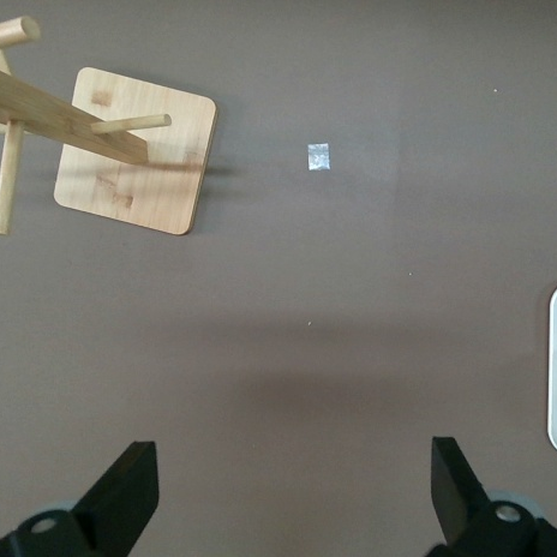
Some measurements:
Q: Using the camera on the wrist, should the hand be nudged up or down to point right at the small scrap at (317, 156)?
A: Up.
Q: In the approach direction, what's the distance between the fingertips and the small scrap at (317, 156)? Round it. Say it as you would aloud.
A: Thirty-nine centimetres.
